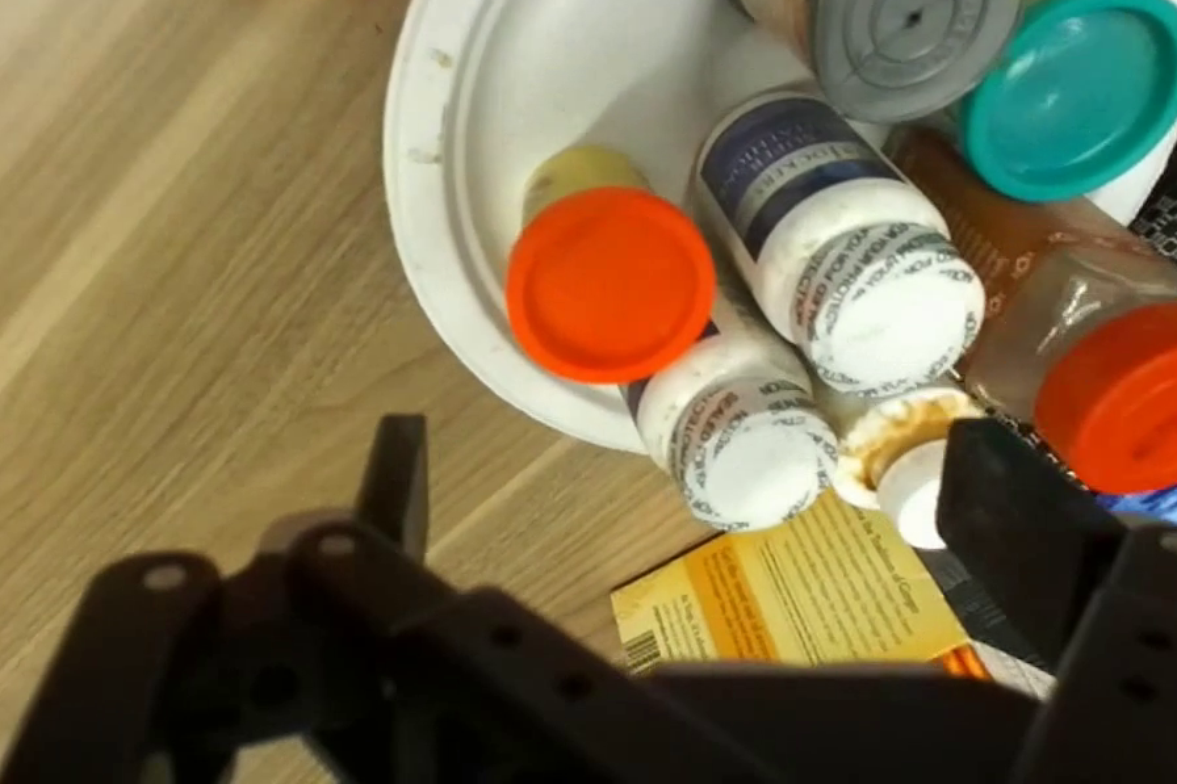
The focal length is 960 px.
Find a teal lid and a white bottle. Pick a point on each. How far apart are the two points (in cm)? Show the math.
Teal lid: pixel (1076, 105), depth: about 22.4 cm
White bottle: pixel (832, 230), depth: about 20.9 cm
Gap across the image: about 6.9 cm
Depth gap = 22.4 - 20.9 = 1.5 cm
Total distance = sqrt(gap across the image^2 + depth gap^2) = sqrt(6.9^2 + 1.5^2) = 7.1 cm
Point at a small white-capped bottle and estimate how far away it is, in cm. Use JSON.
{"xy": [896, 427], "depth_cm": 22.8}
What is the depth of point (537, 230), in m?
0.217
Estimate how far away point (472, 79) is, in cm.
24.3
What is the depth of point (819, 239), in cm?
20.9
